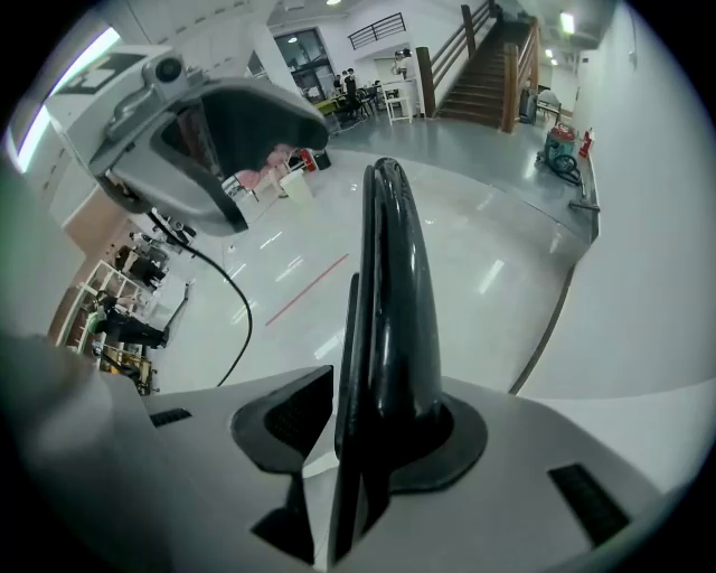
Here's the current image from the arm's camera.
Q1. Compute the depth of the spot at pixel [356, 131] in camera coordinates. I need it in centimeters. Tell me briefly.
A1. About 253 cm.

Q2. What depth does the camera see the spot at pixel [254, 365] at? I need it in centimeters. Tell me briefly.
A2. 115 cm or so.

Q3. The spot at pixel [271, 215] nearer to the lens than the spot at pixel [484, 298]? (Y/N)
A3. N

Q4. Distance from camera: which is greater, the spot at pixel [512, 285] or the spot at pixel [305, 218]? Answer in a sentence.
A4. The more distant is the spot at pixel [305, 218].

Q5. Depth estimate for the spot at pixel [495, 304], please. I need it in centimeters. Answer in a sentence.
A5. Its depth is about 89 cm.

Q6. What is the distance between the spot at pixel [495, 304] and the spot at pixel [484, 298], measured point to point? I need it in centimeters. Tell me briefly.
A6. About 8 cm, straight-line.

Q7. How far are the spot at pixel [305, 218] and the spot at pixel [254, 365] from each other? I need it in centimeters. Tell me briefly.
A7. About 162 cm, straight-line.

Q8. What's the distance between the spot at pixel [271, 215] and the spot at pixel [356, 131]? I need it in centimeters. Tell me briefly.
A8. Close to 224 cm.

